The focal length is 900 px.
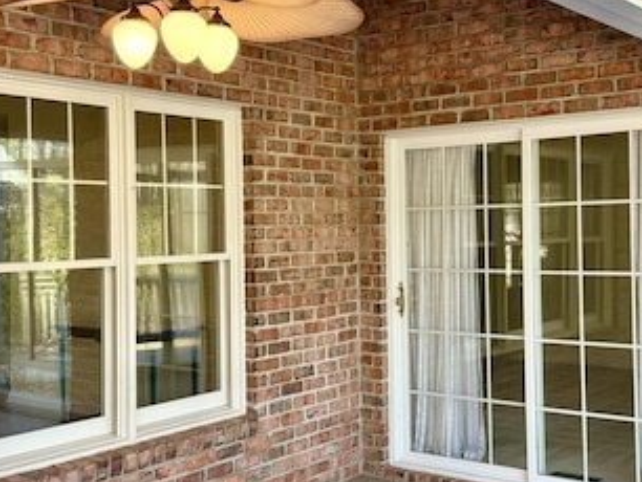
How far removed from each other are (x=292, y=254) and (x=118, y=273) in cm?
129

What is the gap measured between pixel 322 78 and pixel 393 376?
2017 mm

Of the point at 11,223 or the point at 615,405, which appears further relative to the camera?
the point at 615,405

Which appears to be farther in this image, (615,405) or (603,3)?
(615,405)

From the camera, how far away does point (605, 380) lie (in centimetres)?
520

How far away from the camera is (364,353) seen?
6.12 m

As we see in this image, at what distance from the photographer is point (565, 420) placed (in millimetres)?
5341

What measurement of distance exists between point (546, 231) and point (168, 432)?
248 cm

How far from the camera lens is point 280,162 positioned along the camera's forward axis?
5.54 m

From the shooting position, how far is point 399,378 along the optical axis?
6.05 meters

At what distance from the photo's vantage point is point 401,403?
6044 millimetres

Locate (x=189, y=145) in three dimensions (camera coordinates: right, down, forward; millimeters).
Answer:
(-730, -534, 5080)

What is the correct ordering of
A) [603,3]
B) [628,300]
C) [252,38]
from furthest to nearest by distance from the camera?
[628,300]
[252,38]
[603,3]

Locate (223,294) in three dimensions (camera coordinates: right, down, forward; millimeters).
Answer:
(-566, 311, 5306)

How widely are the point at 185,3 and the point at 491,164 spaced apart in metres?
2.90

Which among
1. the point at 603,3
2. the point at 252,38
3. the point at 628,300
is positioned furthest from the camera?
the point at 628,300

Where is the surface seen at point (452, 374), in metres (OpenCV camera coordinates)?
(0.85, 0.86, 5.85)

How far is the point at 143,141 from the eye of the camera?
15.8ft

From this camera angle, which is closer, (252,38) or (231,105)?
(252,38)

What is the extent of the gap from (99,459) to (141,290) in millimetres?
908

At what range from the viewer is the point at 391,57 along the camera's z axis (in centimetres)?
595

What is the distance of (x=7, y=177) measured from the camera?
419 cm

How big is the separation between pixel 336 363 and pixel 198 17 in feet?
10.7
